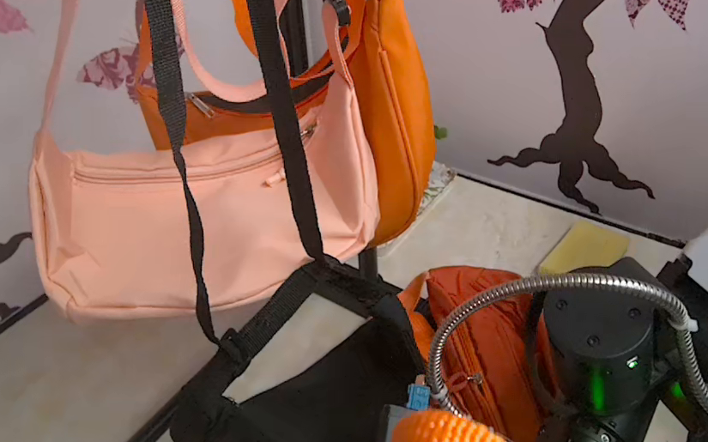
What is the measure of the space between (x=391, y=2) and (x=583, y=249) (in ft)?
1.49

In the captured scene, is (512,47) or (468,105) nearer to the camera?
(512,47)

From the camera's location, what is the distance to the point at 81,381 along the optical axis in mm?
644

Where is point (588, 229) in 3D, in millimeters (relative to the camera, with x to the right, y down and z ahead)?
(318, 9, 758)

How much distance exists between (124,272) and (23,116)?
1.365 ft

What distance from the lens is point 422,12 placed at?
88.0cm

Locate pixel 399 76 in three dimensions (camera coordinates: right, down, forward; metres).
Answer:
(0.038, -0.109, 0.450)

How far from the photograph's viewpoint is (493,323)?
22.70 inches

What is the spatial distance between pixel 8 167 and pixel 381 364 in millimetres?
501

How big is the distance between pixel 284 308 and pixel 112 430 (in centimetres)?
29.9

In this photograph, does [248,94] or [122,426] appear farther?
[122,426]

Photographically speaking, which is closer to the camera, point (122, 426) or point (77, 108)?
point (122, 426)

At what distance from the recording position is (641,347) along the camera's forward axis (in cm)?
29.8

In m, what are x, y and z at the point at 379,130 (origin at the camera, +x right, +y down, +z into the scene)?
(0.023, -0.071, 0.464)

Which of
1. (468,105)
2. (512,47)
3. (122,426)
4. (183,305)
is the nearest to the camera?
(183,305)

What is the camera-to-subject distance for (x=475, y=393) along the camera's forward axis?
540 millimetres

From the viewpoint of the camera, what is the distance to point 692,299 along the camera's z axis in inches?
14.27

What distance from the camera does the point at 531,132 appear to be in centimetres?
87.9

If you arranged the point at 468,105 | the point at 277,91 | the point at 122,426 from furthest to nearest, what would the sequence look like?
the point at 468,105
the point at 122,426
the point at 277,91

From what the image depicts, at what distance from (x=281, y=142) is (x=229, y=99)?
91mm

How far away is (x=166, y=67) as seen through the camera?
31.4 centimetres

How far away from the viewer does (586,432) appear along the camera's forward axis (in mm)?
341

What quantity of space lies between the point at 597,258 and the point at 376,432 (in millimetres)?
380
